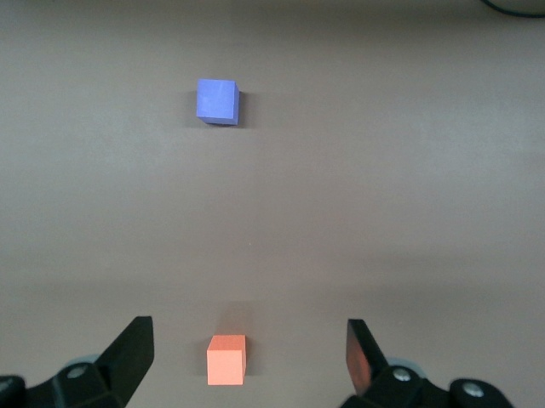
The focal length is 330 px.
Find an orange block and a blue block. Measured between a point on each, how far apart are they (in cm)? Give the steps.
Orange block: pixel (226, 353), depth ≈ 57.0 cm
Blue block: pixel (216, 93), depth ≈ 52.7 cm
Gap in the image plane ≈ 43.6 cm
Depth gap = 57.0 - 52.7 = 4.3 cm
Total distance = sqrt(gap in the image plane^2 + depth gap^2) = sqrt(43.6^2 + 4.3^2) = 43.8 cm
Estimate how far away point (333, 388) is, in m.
0.63
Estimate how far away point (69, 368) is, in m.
0.11
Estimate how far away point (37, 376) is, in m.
0.63
